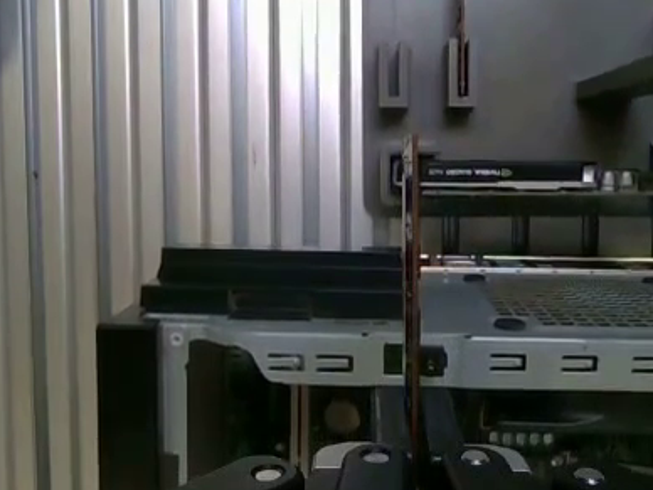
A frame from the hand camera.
Find the depth of the spot at pixel <10, 187>. [cm] Answer: 38.8cm
Between the spot at pixel <120, 51> and the spot at pixel <350, 433>, how far is it in cm? Answer: 24.8cm
How far off is the spot at pixel <19, 194> from the spot at pixel <2, 7> in cm? Answer: 10.6cm
So how far is the spot at pixel <224, 182> from the spot at pixel <10, 187> in cm? Answer: 12.4cm
How far off is the spot at pixel <19, 194> from whoever took this picture in cm? Answer: 38.8cm
Given 70cm, is the spot at pixel <2, 7> nearer the camera than that? True or false? Answer: True
